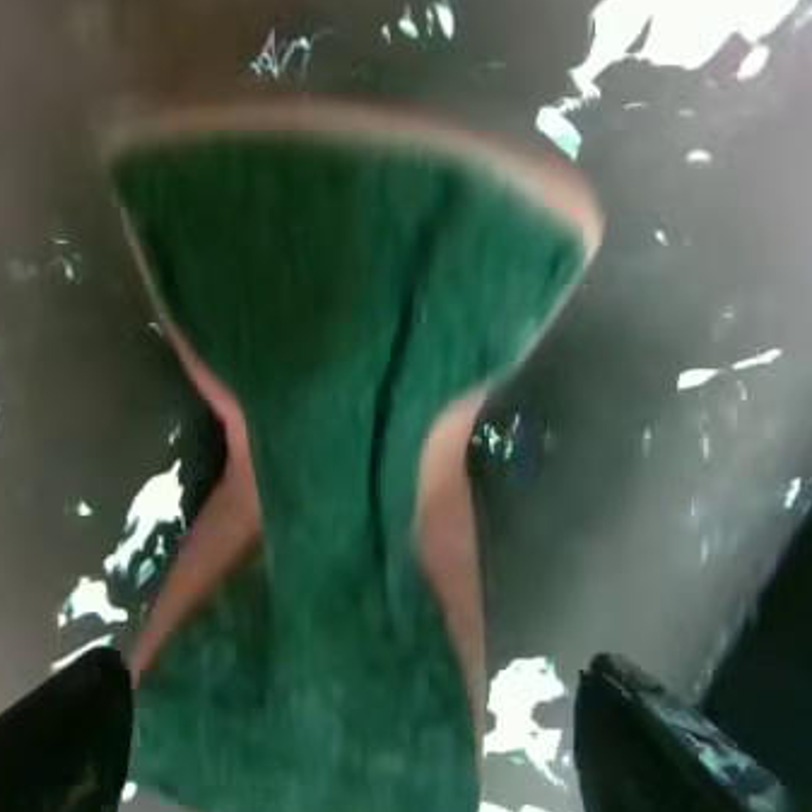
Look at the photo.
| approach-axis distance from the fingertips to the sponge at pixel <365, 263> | 0.4 inches |
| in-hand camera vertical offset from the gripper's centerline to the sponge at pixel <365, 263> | 2.0 inches up |
